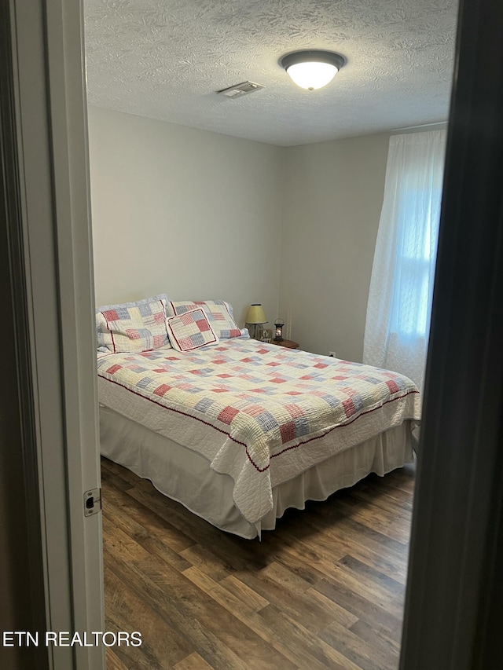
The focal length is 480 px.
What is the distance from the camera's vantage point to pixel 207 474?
2.55 metres

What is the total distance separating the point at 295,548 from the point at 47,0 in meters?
2.36

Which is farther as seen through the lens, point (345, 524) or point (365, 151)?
point (365, 151)

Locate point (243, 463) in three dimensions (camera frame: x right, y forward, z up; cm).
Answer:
(-4, 236, -63)

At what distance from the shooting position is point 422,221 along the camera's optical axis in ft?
13.0

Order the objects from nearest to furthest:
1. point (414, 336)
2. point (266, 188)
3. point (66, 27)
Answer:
point (66, 27), point (414, 336), point (266, 188)

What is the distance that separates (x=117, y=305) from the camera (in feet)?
12.7

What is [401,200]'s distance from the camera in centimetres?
407

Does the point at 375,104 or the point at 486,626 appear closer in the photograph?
the point at 486,626

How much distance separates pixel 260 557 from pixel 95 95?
310 cm

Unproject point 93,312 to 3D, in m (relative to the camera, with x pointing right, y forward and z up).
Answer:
(-0.34, 1.04, 0.05)

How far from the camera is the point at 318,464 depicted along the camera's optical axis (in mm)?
2713

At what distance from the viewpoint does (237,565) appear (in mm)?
2287

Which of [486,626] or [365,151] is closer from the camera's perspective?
[486,626]

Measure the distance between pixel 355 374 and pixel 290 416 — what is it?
0.89 meters

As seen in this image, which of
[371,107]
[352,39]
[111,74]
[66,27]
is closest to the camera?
[66,27]

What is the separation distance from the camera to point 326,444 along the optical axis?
2.68 metres

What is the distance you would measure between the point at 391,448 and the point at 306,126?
105 inches

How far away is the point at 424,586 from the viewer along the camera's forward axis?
452mm

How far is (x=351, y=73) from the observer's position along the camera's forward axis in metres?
2.73

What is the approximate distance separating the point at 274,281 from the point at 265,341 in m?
0.75

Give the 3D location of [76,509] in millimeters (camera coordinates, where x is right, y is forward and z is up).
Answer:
(-384, 1064, -383)

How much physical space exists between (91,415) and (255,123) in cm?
355
